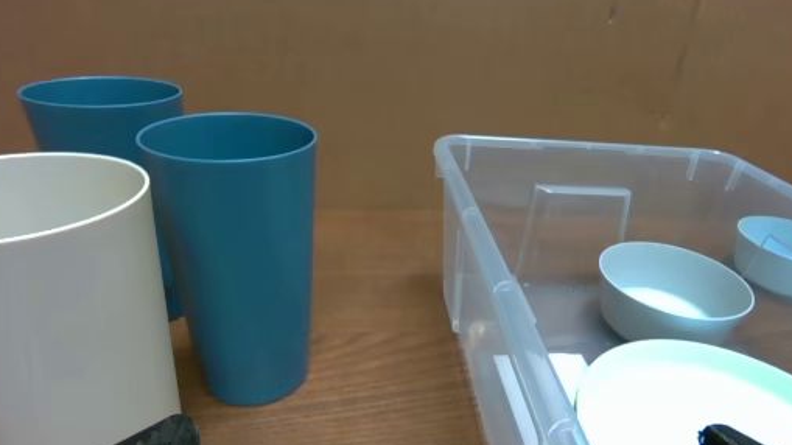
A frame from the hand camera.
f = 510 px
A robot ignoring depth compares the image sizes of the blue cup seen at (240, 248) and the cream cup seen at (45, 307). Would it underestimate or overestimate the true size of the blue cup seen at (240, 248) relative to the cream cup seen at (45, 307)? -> underestimate
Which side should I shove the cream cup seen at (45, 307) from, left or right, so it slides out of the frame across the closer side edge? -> right
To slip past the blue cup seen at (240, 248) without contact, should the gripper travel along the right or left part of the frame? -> right
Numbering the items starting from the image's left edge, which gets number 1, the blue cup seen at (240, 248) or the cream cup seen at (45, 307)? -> the cream cup
